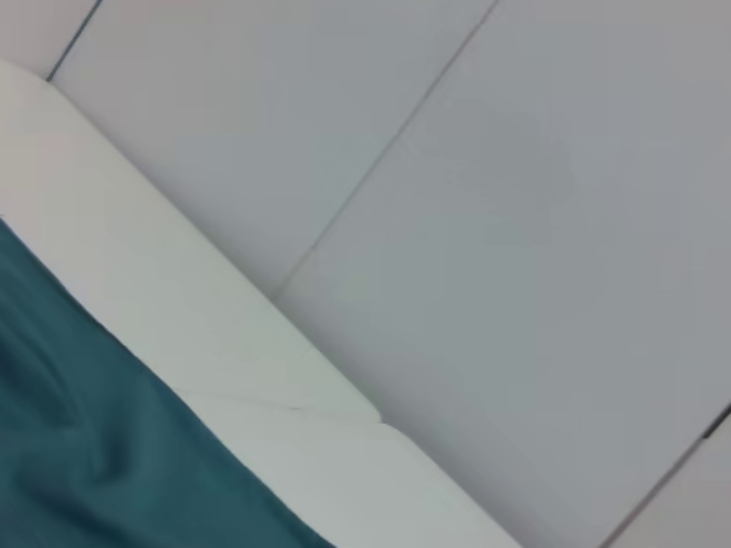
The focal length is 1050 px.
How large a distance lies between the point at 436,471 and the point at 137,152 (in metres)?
0.484

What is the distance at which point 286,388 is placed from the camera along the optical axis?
793 mm

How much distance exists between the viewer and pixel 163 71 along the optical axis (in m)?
1.110

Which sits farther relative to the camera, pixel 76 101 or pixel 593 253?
pixel 76 101

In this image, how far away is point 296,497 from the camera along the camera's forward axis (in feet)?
2.026

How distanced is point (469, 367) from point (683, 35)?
0.323 m

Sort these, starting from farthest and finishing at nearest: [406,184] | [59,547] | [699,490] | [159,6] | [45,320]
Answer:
[159,6], [406,184], [699,490], [45,320], [59,547]

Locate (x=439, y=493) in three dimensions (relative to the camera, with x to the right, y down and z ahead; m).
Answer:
(0.059, 0.173, 0.824)

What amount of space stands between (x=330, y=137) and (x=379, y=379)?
238 mm

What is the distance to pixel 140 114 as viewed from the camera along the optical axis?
1.117 m

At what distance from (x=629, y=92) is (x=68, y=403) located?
58.5cm

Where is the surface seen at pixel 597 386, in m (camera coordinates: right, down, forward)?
(0.191, 0.094, 0.883)

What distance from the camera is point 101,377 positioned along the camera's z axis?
22.07 inches

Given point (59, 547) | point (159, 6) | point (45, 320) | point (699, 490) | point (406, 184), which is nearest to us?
point (59, 547)

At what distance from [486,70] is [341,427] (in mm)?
361

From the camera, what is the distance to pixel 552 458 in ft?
2.920

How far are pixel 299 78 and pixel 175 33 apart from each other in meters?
0.162

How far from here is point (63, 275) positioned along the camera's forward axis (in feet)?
2.219

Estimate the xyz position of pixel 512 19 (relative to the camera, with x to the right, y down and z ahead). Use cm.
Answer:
(12.8, -22.3, 95.4)

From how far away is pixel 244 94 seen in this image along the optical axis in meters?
1.066

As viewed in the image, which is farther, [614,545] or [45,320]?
[614,545]

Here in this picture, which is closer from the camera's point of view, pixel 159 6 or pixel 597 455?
pixel 597 455

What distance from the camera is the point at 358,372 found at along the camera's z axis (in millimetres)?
974
